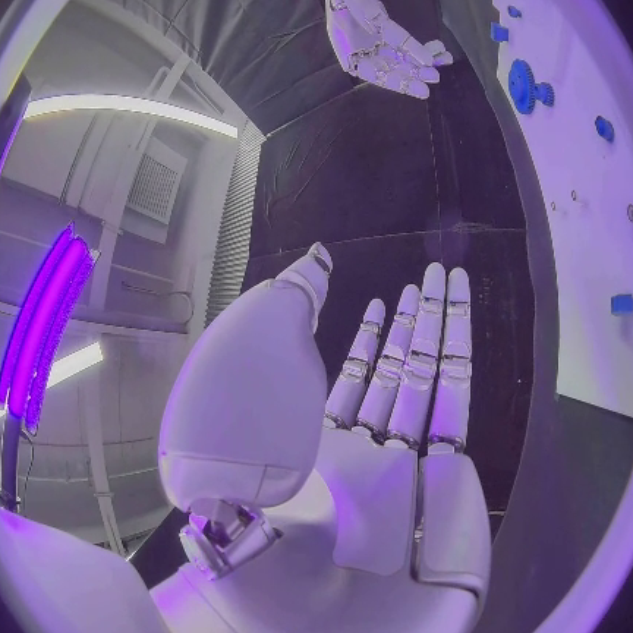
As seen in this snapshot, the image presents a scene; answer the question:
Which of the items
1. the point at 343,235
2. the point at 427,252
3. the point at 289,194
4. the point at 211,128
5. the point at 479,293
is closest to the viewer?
the point at 479,293

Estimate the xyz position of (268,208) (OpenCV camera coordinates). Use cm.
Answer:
(-29.2, -53.2, 113.0)

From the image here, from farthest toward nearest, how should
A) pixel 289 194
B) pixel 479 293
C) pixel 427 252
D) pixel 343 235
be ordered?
pixel 289 194, pixel 343 235, pixel 427 252, pixel 479 293

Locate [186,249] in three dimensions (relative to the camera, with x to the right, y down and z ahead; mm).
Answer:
(-1212, -499, 1576)

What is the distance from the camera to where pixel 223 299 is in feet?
4.306

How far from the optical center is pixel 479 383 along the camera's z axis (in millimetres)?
477

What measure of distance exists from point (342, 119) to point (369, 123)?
192mm

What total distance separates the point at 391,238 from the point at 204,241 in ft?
5.154

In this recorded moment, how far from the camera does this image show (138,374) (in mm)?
1161

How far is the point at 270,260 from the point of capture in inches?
42.16

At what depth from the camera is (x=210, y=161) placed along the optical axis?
5.335 feet

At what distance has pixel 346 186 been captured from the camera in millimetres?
848

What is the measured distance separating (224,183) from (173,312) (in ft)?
3.564

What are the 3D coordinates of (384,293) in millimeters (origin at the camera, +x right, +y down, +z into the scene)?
(254, -68, 714)

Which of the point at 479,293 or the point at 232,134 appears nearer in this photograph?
the point at 479,293

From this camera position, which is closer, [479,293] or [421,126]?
[479,293]

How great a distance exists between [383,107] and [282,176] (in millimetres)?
675

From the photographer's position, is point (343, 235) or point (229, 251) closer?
point (343, 235)

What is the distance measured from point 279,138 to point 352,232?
0.916 m

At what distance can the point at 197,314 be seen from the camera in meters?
1.498

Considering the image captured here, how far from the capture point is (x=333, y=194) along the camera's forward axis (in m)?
0.884

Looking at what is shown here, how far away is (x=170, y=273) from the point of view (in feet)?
5.285

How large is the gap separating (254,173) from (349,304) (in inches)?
44.89
